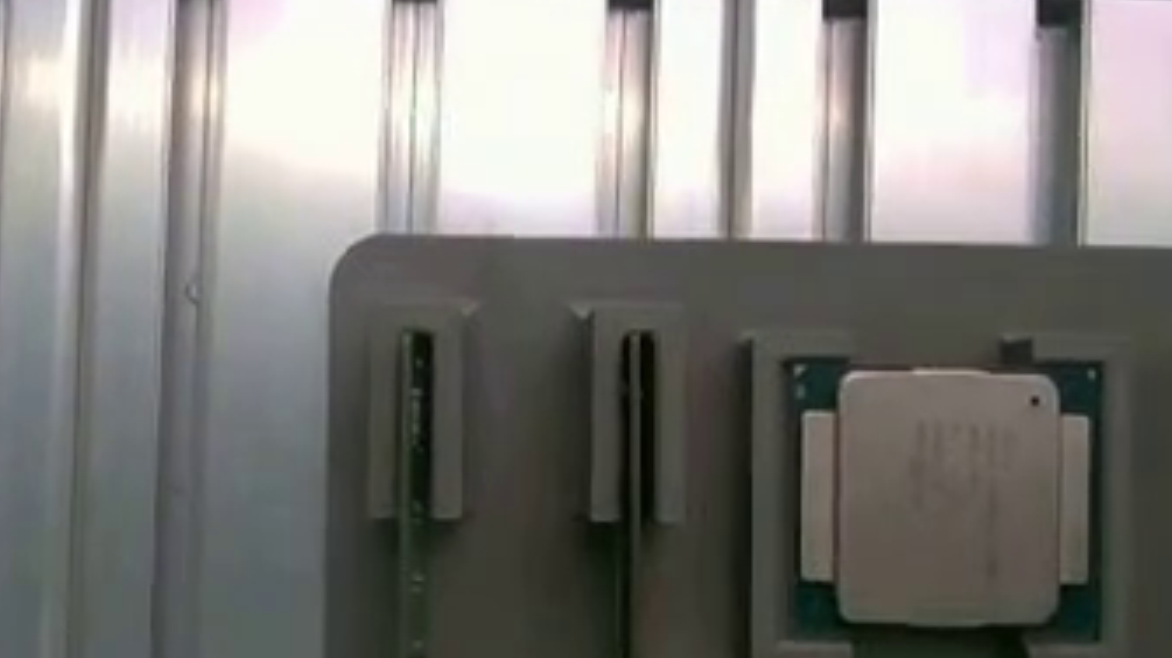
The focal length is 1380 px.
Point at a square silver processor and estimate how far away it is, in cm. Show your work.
Pixel: (953, 453)
Edges: (949, 372), (949, 624)
Span in pixels = 624 - 372 = 252 px
Real span ~ 4.2 cm
Depth = focal length * real span / span in pixels = 1380 * 4.2 / 252 = 23.0 cm
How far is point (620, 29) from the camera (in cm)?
25.9
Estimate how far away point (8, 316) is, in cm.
25.5
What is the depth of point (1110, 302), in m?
0.247
